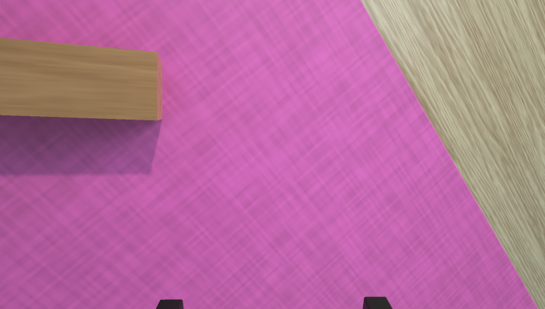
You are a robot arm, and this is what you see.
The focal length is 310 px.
Compute the depth of the block @ 74,81 in camera coordinates. Use m. Just the number.

0.141

How far does the camera sit from the surface at 149,117 in m? Just the number.

0.152

The surface at 419,203 — depth in m? Just the number.

0.247

closer one? the surface at 36,179 / the surface at 356,80

surface at 36,179

Tell me the distance between the camera and the surface at 411,84. Use m. Just the number.

1.049

What's the distance to the surface at 224,144 from the camera position in m? Just the number.

0.199

please estimate depth for the surface at 29,228
Use m. Just the number.

0.175

